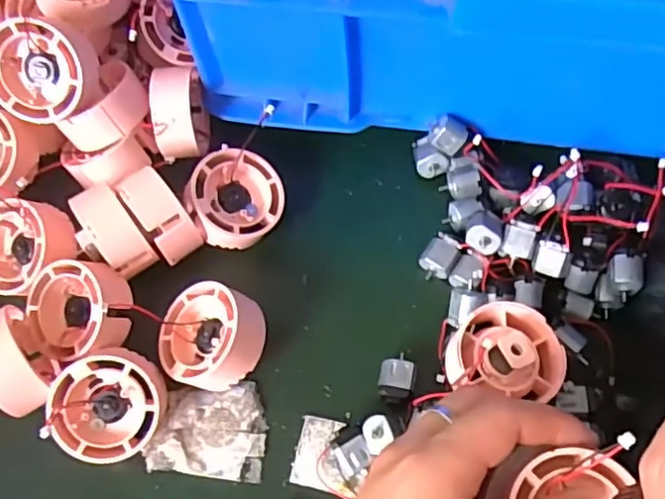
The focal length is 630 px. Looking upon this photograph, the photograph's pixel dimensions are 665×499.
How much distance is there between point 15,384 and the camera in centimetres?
32.0

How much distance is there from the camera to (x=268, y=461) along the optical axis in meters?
0.336

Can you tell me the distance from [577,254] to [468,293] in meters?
0.062

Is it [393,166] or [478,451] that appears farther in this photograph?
[393,166]

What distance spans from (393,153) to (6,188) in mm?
229

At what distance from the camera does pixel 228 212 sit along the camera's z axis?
37.7 cm

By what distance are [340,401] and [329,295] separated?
6.4 centimetres

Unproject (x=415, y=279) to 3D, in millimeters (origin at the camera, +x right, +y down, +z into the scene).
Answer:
(50, 18, 375)

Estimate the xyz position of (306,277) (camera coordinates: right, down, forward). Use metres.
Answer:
(-0.015, 0.017, 0.381)

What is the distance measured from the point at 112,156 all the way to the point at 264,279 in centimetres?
11.4

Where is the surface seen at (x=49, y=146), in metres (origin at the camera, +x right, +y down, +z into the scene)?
(-0.175, -0.064, 0.397)

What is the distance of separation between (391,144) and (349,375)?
150 millimetres

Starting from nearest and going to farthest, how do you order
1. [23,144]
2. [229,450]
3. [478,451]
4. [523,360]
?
[478,451]
[523,360]
[229,450]
[23,144]

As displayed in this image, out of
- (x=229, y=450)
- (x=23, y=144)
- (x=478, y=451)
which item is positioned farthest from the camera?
(x=23, y=144)

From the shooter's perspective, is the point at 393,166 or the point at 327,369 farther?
the point at 393,166

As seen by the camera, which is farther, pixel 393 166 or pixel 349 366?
pixel 393 166

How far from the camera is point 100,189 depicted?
370 millimetres

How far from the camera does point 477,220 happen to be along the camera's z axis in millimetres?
360

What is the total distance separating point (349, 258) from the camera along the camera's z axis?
1.265ft

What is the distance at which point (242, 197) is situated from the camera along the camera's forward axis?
37.9cm

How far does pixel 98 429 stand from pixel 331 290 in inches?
5.81

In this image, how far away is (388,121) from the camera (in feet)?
1.277

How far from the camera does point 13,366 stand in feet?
1.048
